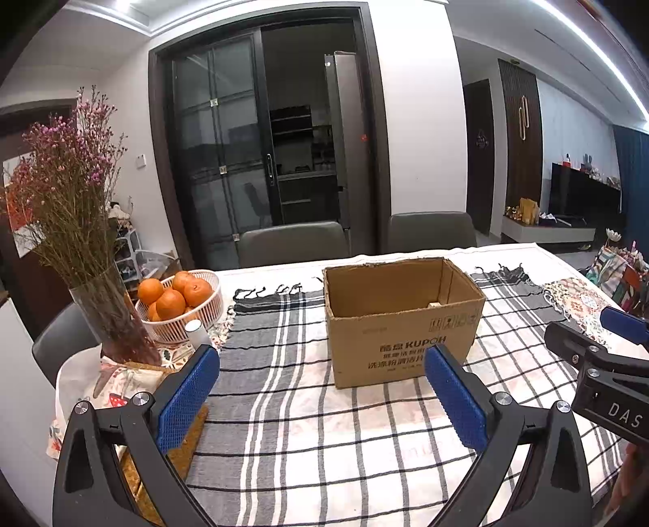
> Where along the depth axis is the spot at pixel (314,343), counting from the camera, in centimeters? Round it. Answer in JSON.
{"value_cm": 48}
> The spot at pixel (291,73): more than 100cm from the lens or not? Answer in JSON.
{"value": true}
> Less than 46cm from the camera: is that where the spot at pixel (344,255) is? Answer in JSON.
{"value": false}
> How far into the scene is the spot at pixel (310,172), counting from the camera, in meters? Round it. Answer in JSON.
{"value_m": 3.26}
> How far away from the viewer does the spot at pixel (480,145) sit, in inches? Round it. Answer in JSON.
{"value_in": 99}
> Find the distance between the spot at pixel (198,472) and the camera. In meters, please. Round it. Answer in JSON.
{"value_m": 0.24}
